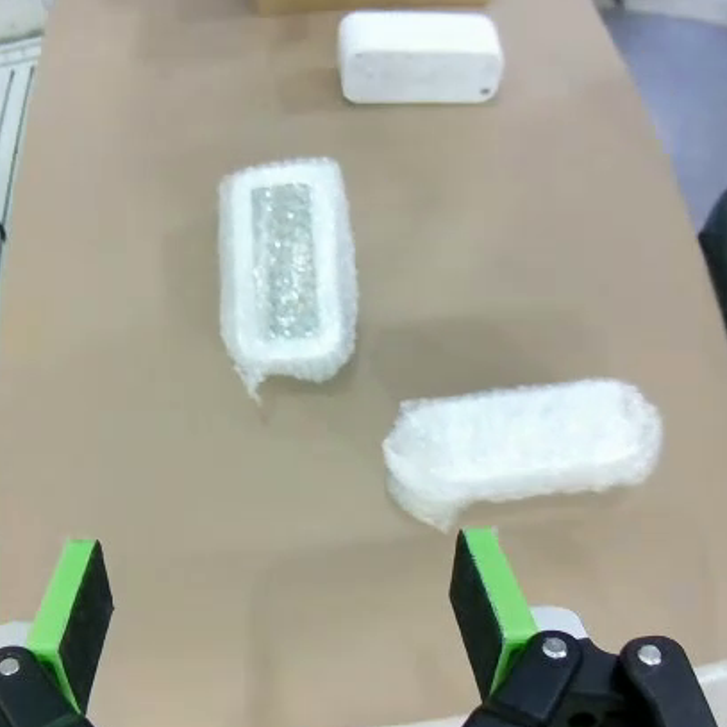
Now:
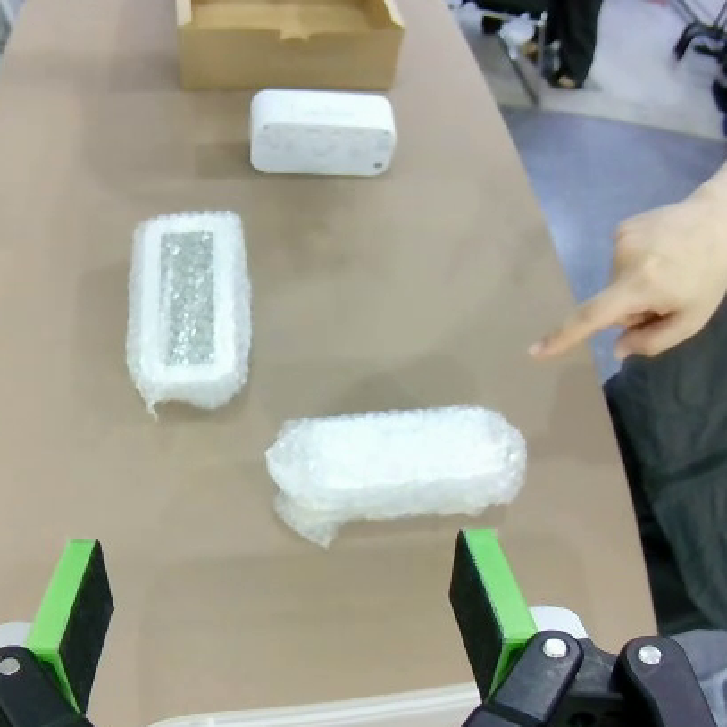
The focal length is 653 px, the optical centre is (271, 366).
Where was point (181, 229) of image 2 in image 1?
[272, 182]
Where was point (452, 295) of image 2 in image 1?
[573, 239]
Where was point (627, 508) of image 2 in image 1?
out of view
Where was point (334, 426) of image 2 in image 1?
[459, 408]
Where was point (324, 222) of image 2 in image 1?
[428, 158]
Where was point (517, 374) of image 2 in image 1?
[644, 328]
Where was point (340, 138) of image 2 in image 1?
[441, 64]
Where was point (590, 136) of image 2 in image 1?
[678, 38]
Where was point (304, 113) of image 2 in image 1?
[399, 38]
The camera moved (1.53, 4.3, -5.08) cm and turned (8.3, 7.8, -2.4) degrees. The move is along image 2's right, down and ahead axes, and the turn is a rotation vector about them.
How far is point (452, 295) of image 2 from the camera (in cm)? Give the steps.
Same point in image 1: (573, 239)
Lens distortion: too large to triangulate
Depth by eye ~ 57.0 cm
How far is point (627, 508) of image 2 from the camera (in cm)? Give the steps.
Same point in image 1: out of view, so can't triangulate
Depth by eye ~ 48.4 cm
